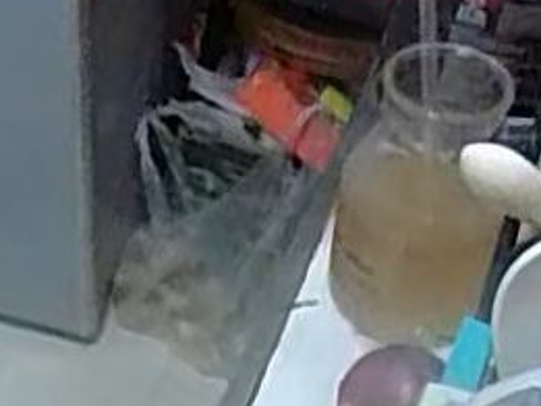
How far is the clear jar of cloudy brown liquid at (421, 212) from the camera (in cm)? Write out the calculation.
Endpoints: (447, 42), (396, 344)
True span ≈ 16.0 cm
Apparent span = √((447 − 396)² + (344 − 42)²) = 306 px
Focal length ≈ 1280 px
Distance from the camera = focal length × true span ÷ apparent span = 1280 × 16.0 ÷ 306 = 66.9 cm
